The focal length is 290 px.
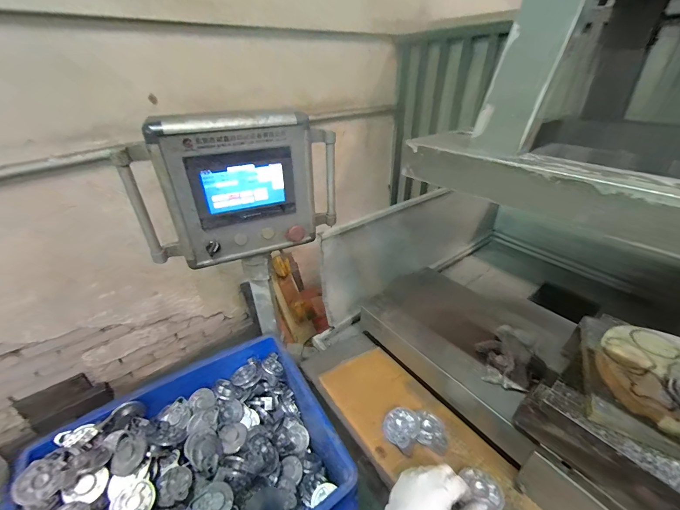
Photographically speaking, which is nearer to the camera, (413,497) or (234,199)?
(413,497)

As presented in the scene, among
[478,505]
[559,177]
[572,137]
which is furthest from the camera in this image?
[572,137]

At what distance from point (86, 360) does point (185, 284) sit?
503 mm

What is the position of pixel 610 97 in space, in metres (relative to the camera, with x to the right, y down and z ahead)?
(0.409, -0.238, 0.442)

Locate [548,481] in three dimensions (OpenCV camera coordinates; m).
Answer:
(0.306, 0.333, 0.428)

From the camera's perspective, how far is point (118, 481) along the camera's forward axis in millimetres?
522

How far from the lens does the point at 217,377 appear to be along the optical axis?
0.73 m

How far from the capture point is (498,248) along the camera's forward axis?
40.69 inches

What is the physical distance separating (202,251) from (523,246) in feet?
3.23

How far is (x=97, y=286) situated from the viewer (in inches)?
44.93

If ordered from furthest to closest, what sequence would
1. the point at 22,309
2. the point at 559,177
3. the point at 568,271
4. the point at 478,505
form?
the point at 22,309
the point at 568,271
the point at 478,505
the point at 559,177

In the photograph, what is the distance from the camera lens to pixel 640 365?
1.205 feet

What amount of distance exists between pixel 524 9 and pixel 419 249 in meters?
0.62

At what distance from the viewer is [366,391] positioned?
0.59 m

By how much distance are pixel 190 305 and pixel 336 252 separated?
3.576 ft

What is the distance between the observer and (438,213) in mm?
788

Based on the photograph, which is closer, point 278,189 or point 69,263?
point 278,189

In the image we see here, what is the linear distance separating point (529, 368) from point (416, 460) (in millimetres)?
249

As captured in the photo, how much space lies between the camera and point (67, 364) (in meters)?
1.22

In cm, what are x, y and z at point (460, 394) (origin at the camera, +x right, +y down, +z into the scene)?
(22.8, 26.3, 55.0)

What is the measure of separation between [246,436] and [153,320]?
976 millimetres

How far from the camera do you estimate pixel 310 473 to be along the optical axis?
2.209ft
